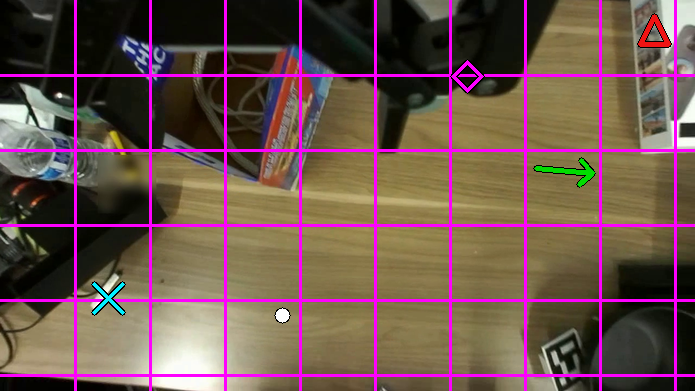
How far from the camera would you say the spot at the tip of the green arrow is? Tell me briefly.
The depth is 565 millimeters.
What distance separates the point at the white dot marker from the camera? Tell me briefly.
570 millimeters from the camera.
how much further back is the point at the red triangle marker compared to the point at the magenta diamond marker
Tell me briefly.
429 millimeters.
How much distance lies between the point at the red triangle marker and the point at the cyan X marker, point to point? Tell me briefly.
Close to 849 millimeters.
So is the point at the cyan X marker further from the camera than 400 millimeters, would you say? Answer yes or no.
yes
